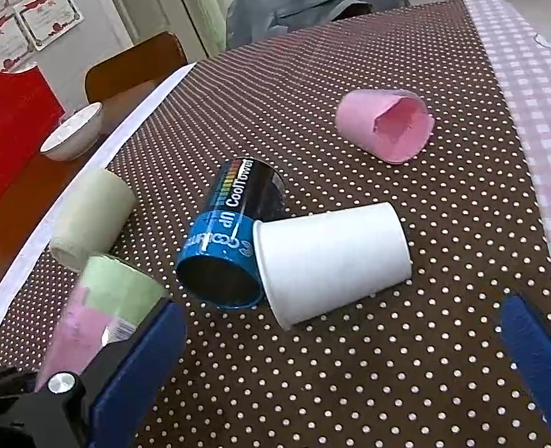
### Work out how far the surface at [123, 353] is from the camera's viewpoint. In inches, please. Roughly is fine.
It's roughly 4 inches from the lens.

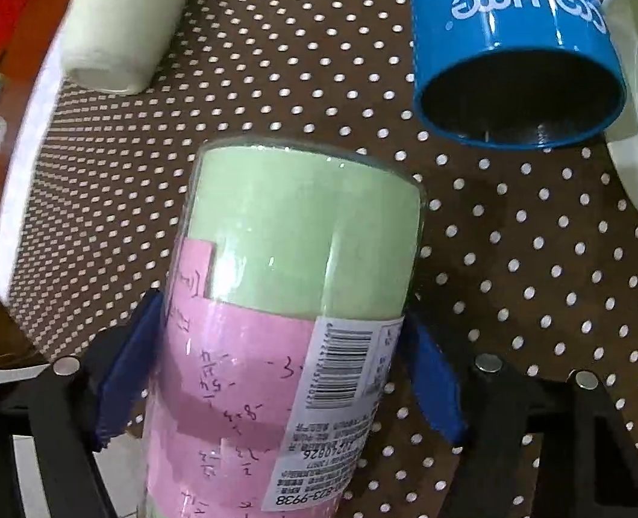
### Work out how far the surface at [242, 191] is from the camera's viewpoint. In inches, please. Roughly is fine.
It's roughly 3 inches from the lens.

